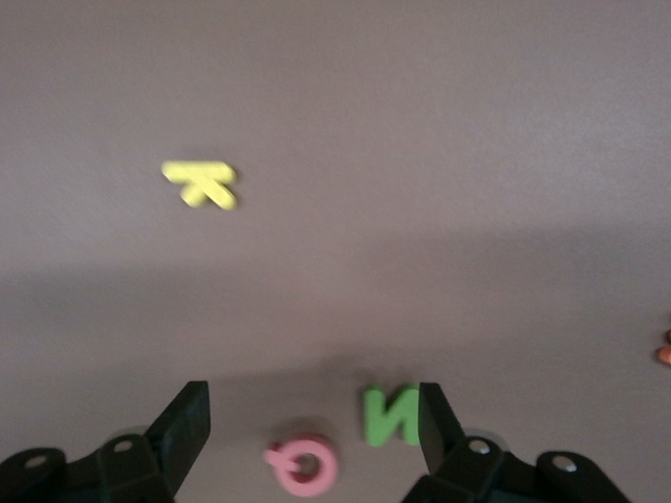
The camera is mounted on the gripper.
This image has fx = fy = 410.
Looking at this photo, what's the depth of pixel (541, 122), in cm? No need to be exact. 21 cm
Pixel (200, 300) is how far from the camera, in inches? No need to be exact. 9 in
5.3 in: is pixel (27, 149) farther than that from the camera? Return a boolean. true
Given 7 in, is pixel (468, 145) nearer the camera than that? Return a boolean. false
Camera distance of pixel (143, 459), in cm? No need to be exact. 10 cm
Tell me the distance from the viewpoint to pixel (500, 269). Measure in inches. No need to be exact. 8 in
